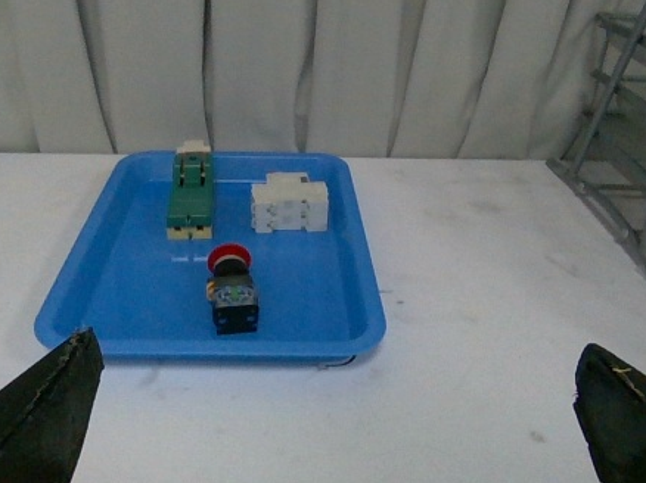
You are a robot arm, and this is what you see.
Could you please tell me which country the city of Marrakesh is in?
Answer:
Marrakesh is in Morocco.
Quick one: depth of the green terminal block located at (x=190, y=205), in centimetres? Tell me briefly.
Answer:
The green terminal block located at (x=190, y=205) sits about 57.9cm away.
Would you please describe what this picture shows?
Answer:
A blue tray holding a few electrical-looking parts sits on a pale table in front of a light curtain, with a dark gripper finger at each side.
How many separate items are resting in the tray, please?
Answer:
Three items.
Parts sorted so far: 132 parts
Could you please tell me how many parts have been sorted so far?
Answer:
So far, 132 parts have been sorted.
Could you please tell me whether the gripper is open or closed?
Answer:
The gripper is open, with its two dark fingers wide apart.
